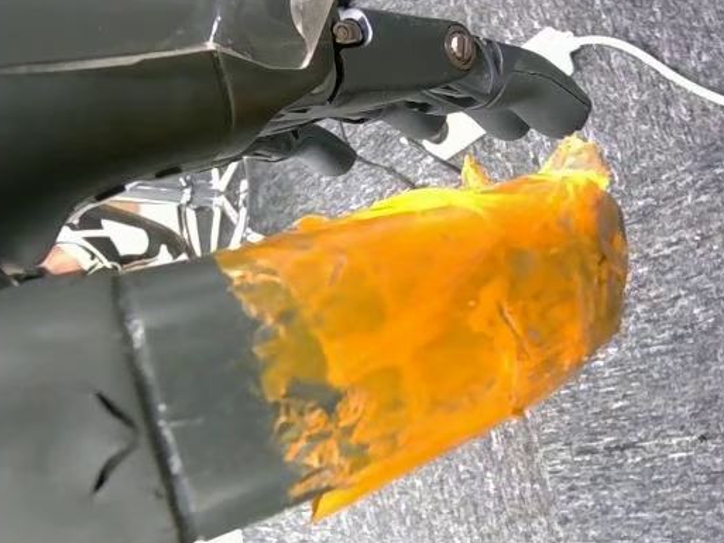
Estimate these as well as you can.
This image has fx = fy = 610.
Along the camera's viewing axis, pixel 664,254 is 58 cm out.
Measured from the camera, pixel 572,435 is 66 cm away.
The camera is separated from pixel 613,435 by 62 cm.
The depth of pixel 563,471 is 67 cm.
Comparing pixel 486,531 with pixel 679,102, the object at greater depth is pixel 486,531.
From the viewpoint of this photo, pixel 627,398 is 61 cm away.
